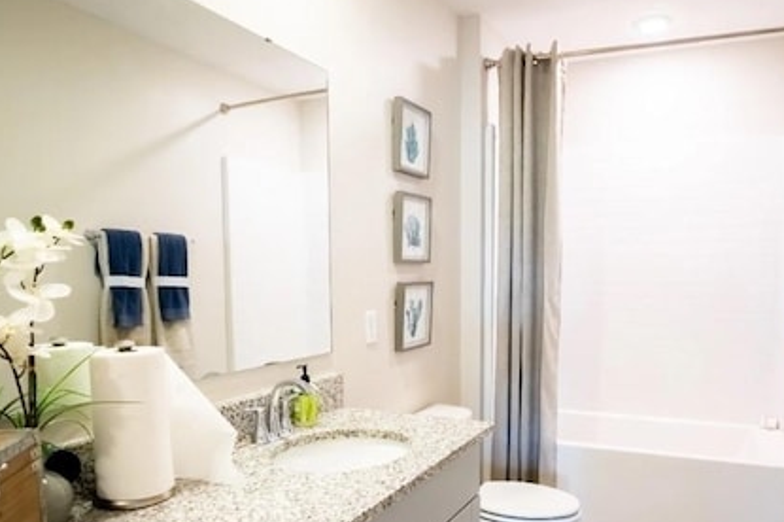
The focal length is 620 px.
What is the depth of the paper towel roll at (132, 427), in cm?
111.2
